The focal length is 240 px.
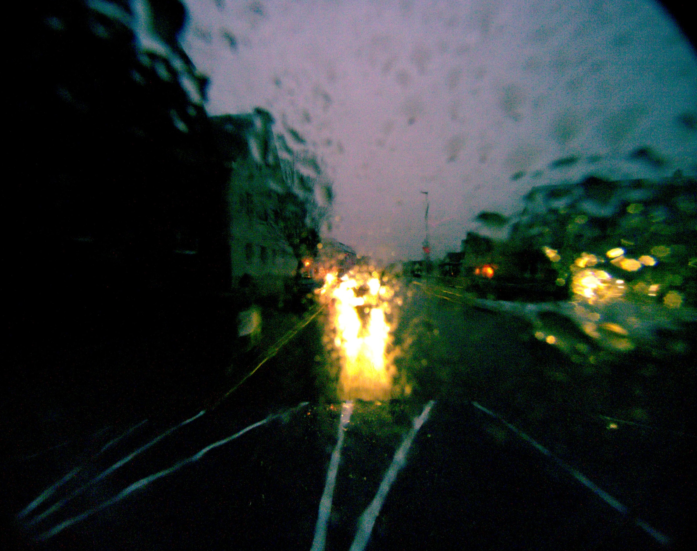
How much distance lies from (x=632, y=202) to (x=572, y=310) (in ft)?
63.2

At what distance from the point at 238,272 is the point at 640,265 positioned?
1164 inches

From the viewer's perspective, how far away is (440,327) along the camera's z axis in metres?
7.60

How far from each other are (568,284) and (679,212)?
50.1ft

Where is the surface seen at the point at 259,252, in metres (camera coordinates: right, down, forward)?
(-5.69, -1.64, 15.46)

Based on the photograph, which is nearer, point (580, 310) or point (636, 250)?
point (580, 310)

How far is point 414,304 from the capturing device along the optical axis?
500 inches

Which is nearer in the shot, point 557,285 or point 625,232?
point 557,285

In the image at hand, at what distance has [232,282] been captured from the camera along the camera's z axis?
12.4 meters

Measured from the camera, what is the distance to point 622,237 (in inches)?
815

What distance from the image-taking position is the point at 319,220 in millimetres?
11011

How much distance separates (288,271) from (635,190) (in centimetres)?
3221

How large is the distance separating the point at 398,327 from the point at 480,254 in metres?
60.3

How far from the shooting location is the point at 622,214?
810 inches

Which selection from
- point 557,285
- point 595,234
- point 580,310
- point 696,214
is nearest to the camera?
point 580,310

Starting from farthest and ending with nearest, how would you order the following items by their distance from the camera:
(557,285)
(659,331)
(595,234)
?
(595,234) → (557,285) → (659,331)

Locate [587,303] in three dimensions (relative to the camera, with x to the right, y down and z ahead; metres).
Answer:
(11.27, 1.20, 11.62)

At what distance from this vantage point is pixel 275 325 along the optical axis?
26.8 feet

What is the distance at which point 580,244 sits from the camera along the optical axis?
81.7 ft

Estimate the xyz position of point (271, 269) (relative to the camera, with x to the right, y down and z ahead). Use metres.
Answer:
(-5.53, -0.62, 17.37)

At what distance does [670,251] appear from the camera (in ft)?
62.0

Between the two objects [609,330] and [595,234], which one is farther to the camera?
[595,234]

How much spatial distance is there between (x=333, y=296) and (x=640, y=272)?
76.5ft
